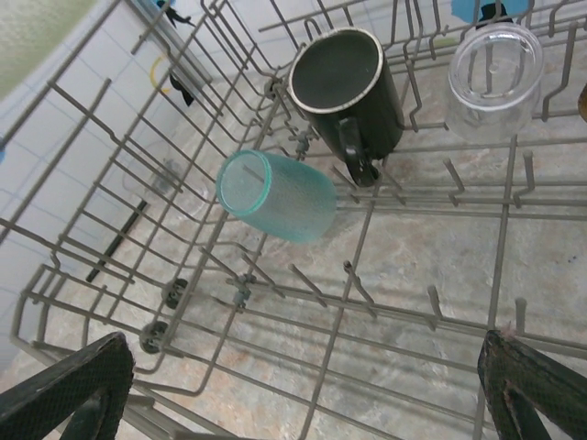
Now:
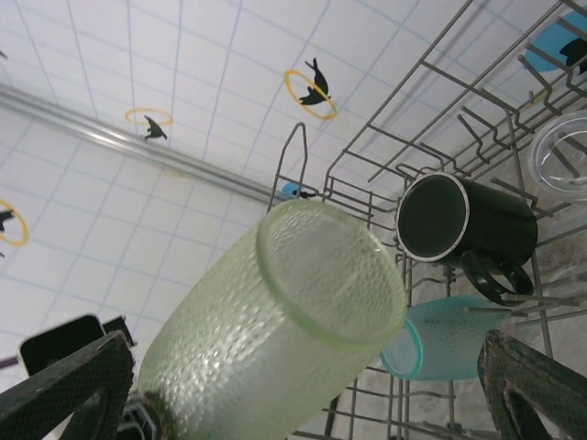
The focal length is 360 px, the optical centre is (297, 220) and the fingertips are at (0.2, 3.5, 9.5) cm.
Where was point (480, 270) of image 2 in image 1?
[355, 141]
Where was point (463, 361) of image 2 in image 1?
[294, 223]
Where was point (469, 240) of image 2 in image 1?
[355, 111]
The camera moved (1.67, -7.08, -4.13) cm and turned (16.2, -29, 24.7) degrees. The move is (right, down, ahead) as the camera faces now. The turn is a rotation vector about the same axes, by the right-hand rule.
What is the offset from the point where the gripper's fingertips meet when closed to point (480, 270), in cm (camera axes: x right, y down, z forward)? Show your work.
Same point in image 1: (355, 141)
Lens distortion: small
Corrected for the turn = (355, 141) rotated by (-16.2, 29, -24.7) degrees = (540, 173)
Shift in y = 173 - 270 = -97 px
Pixels from centre = 173 - 220 = -47 px
Depth = (focal length × move down - pixels from centre × move ahead) / shift = (360 × (-7.08) - (-47) × (-4.13)) / (-97) = (-2548.8 - 194.11) / (-97) = -2742.91 / (-97) = 28.3 cm
Right of the camera ≈ 14.6 cm
Down from the camera ≈ 4.0 cm
From the fingertips = (right, down, depth) - fingertips = (14.6, 4.0, 28.3) - (0.2, 3.5, 9.5) = (14.4, 0.5, 18.8) cm
Between the fingers? no
